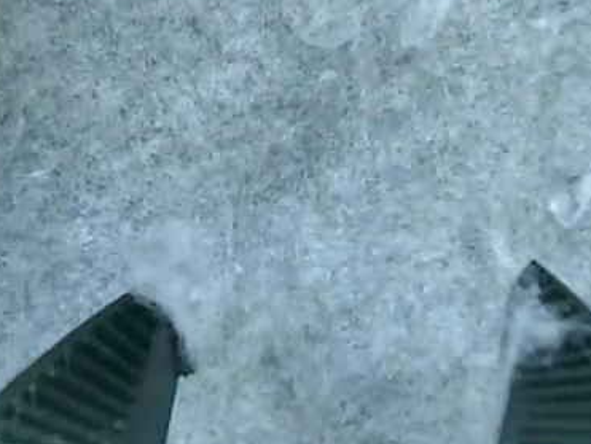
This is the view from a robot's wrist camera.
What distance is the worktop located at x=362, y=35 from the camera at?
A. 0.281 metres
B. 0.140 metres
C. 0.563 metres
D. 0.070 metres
B
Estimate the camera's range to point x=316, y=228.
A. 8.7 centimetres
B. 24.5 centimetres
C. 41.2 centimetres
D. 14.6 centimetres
D
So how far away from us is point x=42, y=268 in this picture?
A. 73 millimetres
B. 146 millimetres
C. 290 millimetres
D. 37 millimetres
B
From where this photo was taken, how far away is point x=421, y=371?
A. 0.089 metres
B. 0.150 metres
B
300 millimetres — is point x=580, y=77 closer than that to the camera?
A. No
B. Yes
B
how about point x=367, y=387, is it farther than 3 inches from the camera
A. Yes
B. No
A
